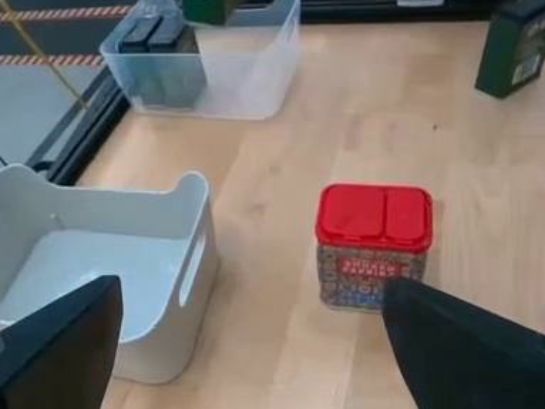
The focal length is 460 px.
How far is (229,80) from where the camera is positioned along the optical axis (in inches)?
18.04

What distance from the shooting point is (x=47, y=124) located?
6.705 feet

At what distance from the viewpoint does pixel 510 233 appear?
36.4 cm

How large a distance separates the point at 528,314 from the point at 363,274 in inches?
4.43

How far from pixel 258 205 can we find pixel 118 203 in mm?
121

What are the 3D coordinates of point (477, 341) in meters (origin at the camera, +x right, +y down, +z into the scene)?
(0.033, 0.022, 0.078)

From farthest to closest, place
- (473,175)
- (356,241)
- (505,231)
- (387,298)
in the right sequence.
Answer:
(473,175)
(505,231)
(356,241)
(387,298)

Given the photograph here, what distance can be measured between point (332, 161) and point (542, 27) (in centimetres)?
20.9

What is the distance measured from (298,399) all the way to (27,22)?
327.1 centimetres

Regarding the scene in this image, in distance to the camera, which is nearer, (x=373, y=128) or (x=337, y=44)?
(x=373, y=128)

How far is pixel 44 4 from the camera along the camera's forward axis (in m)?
2.971

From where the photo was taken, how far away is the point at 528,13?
41.3cm

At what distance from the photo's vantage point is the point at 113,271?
371mm

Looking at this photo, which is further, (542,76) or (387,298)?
(542,76)

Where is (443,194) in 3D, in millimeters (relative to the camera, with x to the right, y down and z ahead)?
(136, -8, 396)

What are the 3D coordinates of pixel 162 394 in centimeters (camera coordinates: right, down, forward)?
(-7.5, 12.9, 30.1)

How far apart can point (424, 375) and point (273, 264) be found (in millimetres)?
274

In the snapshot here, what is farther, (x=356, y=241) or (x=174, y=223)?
(x=174, y=223)

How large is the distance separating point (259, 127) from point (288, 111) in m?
0.036

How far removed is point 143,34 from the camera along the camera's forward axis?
471 millimetres

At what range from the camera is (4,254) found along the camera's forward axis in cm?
36.3

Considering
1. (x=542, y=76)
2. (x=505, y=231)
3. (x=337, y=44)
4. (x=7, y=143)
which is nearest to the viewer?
(x=505, y=231)

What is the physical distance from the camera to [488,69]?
0.460 m
